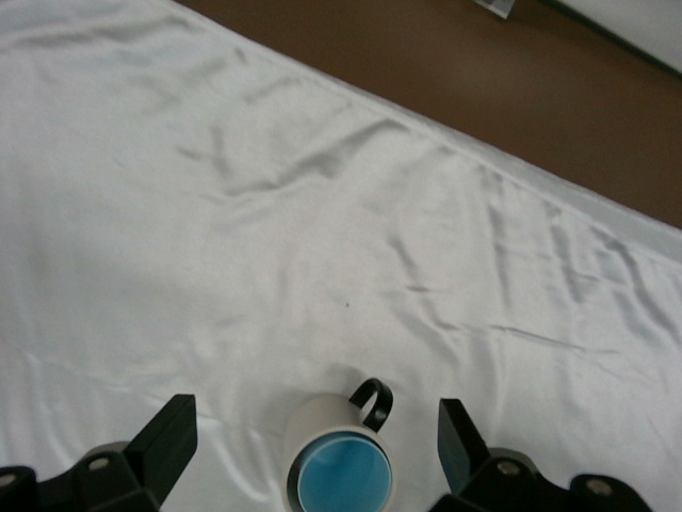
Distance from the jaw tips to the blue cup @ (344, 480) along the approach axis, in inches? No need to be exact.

6 inches.

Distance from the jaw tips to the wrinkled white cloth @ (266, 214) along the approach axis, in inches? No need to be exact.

9 inches.

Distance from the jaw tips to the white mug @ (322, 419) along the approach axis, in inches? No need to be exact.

7 inches.

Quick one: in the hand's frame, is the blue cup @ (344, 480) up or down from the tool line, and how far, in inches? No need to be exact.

Down: 5 inches.

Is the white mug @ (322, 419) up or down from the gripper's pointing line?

Down.

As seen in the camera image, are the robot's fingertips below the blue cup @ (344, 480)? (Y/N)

N.

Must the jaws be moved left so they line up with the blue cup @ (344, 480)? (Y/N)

N.

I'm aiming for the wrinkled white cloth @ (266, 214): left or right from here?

Left.

